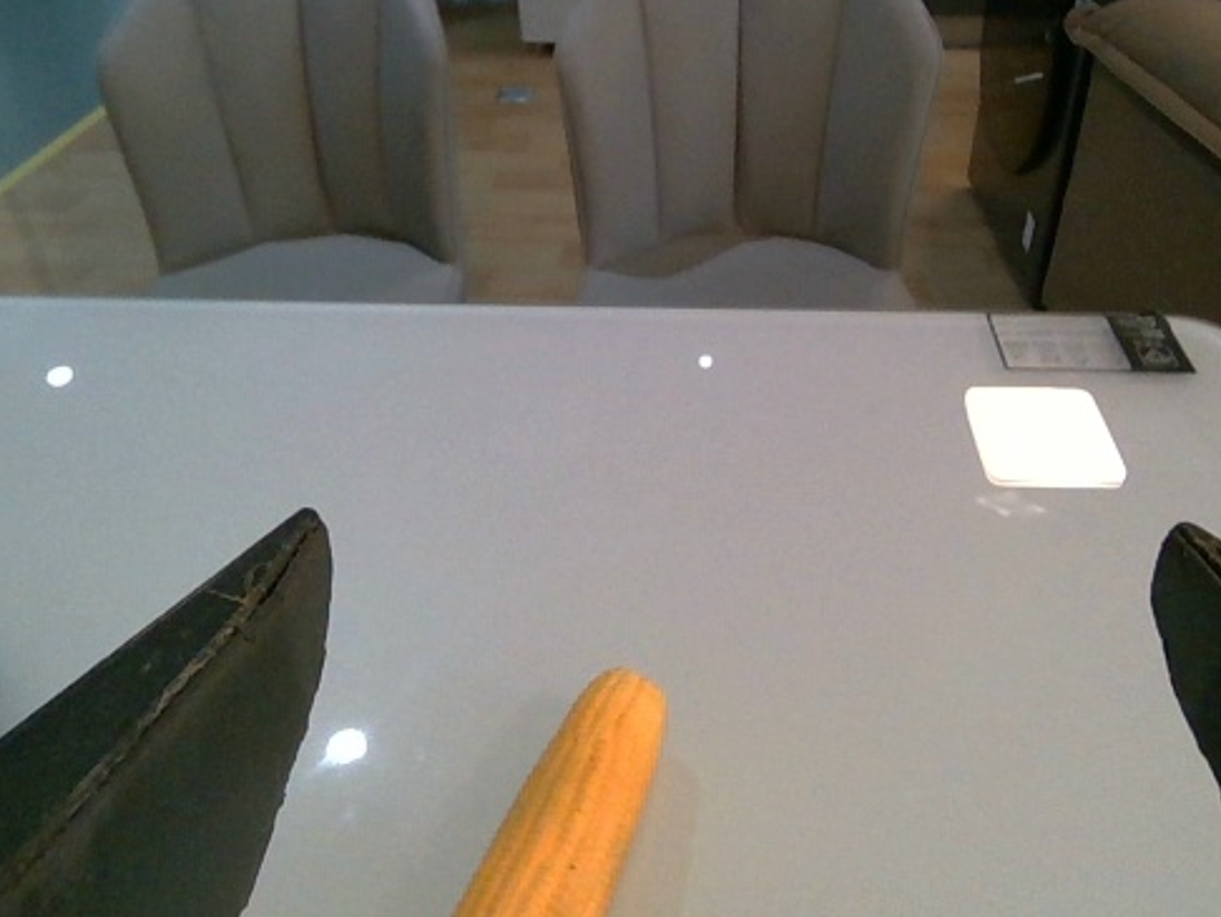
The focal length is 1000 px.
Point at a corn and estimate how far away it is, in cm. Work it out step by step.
Pixel: (569, 800)
Endpoints: (525, 784), (631, 842)
Size in pixels = √((631 - 525)² + (842 - 784)²) = 121 px
Actual size ≈ 4.7 cm
Distance from the camera = focal length · actual size / size in pixels = 1000 · 4.7 / 121 = 38.8 cm
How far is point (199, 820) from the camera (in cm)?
7.7
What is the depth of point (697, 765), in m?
0.457
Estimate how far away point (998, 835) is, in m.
0.432
